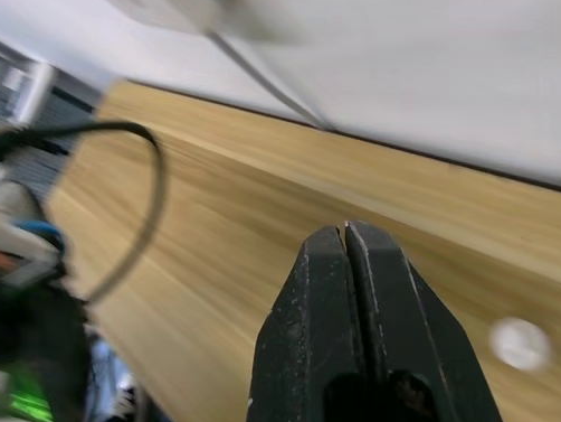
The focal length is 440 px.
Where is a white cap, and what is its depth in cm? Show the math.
Location: (520, 343)
Edges: (510, 365), (531, 324)
Apparent size = √((531 − 510)² + (365 − 324)²) = 46 px
Actual size ≈ 2.6 cm
Distance from the camera = focal length × actual size / apparent size = 440 × 2.6 / 46 = 24.9 cm
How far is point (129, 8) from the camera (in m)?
0.270
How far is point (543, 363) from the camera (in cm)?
23.9
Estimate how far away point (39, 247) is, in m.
0.186
